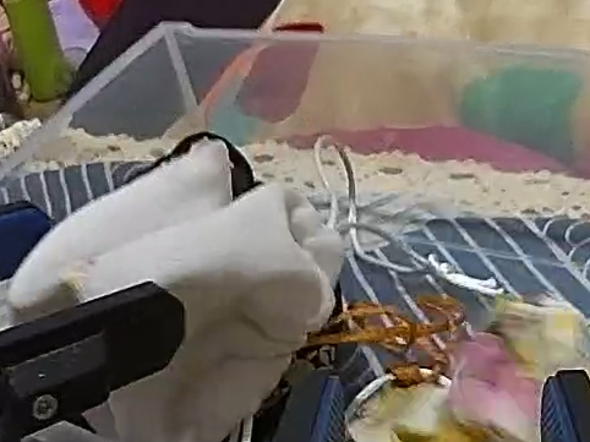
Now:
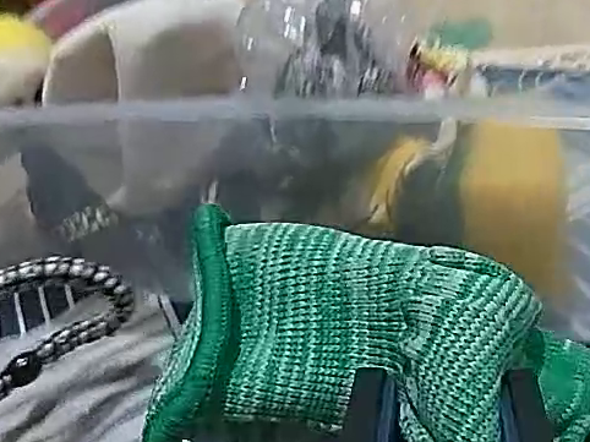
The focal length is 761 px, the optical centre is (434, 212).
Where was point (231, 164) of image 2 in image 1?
out of view
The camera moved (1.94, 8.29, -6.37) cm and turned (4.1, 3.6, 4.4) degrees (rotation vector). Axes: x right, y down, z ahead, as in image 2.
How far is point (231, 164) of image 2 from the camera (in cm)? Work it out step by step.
Match in image 1: out of view, so can't triangulate
Estimated depth ≈ 18.2 cm
